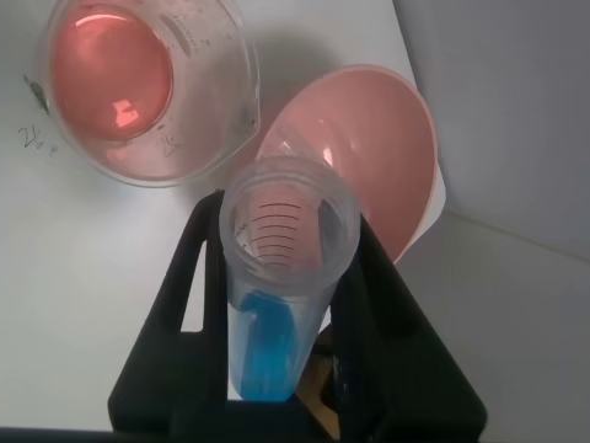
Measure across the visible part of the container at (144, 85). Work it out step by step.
Physical size ≈ 13.2 cm
Opposite edges: (46, 93), (257, 93)
Size in the image = 257 - 46 = 211 px
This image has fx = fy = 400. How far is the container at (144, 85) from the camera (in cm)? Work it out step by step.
Distance = focal length * physical size / size in the image = 400 * 13.2 / 211 = 25.0 cm
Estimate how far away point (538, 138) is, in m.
0.284
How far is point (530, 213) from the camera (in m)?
0.338
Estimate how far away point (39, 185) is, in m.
0.230
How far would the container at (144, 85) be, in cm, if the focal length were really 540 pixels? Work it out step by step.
Distance = focal length * physical size / size in the image = 540 * 13.2 / 211 = 33.8 cm
